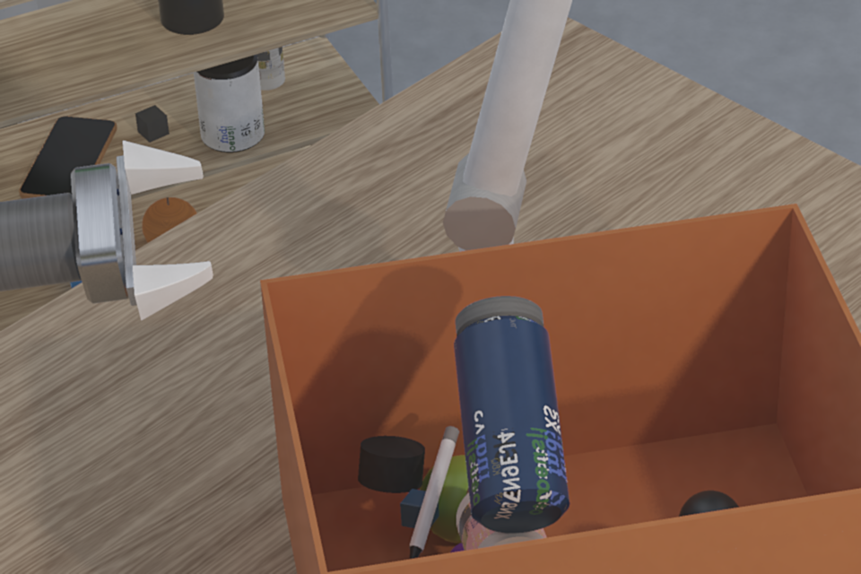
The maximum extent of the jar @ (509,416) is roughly 0.5 feet.
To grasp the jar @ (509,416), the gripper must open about 0.2 feet.
